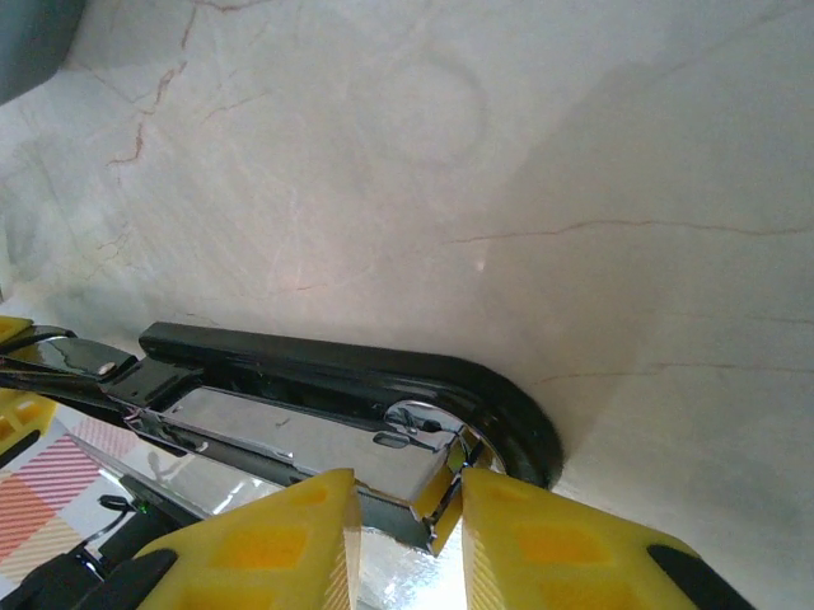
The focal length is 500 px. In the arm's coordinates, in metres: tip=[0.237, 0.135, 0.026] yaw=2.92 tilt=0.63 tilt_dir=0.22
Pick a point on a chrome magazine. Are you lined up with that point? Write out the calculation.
Chrome magazine: pixel (307, 439)
Going straight down, the gripper lands at: (409, 495)
Gap right in the picture ≈ -0.028 m
Gap up in the picture ≈ -0.005 m (as if seen from straight overhead; perspective puts the point's pixel above the landing spot)
Picture right, in the arm's axes = (cos(yaw), sin(yaw)) = (cos(2.92), sin(2.92)) = (-0.976, 0.220)
Picture up, in the arm's axes = (-sin(yaw), cos(yaw)) = (-0.220, -0.976)
Move = gap right × picture right + gap up × picture up = -0.028 × (-0.976, 0.220) + (-0.005) × (-0.220, -0.976) = (0.028, -0.001) m
Goal = tip + move = (0.237, 0.135) + (0.028, -0.001) = (0.265, 0.134) m
Distance to move = √(0.028² + (-0.001)²) = 0.028 m
Lined up (within 0.02 m)? 0.028 ≥ 0.02, so no
